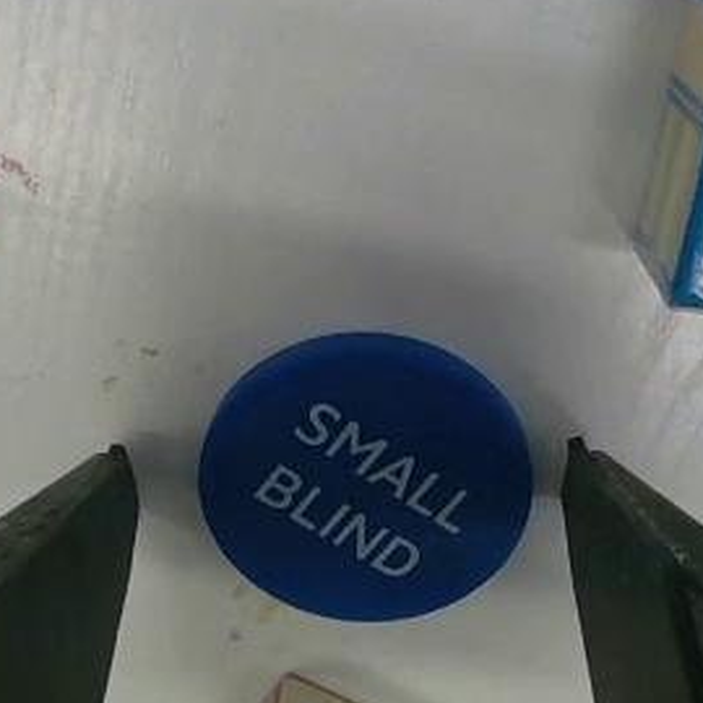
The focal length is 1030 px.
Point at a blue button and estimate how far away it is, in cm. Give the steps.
Location: (368, 469)
Endpoints: (201, 476), (529, 476)
Apparent size = 529 − 201 = 328 px
True size ≈ 4.8 cm
Depth = focal length × true size ÷ apparent size = 1030 × 4.8 ÷ 328 = 15.1 cm
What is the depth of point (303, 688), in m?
0.169
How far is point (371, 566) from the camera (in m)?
0.155
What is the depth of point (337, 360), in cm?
14.1
